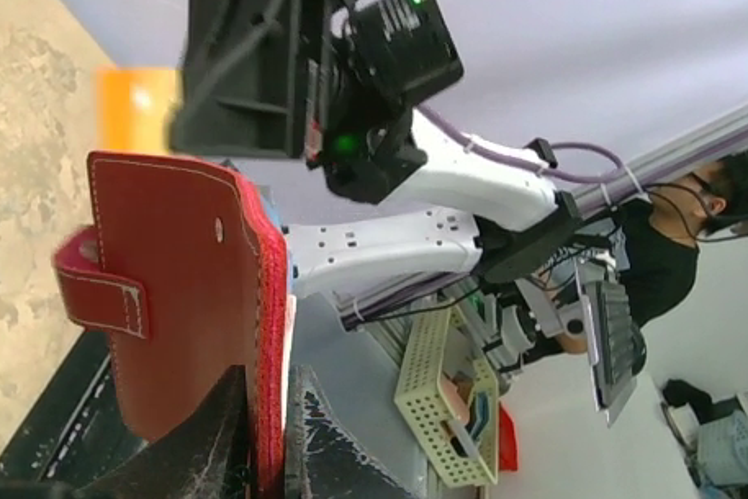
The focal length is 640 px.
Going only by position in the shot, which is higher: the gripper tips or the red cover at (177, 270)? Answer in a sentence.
The red cover at (177, 270) is higher in the shot.

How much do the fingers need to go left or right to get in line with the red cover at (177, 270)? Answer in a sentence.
The side-to-side move that centers the gripper on the red cover is 27 mm left.

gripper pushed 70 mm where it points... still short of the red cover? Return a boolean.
False

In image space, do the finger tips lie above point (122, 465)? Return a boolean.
True.

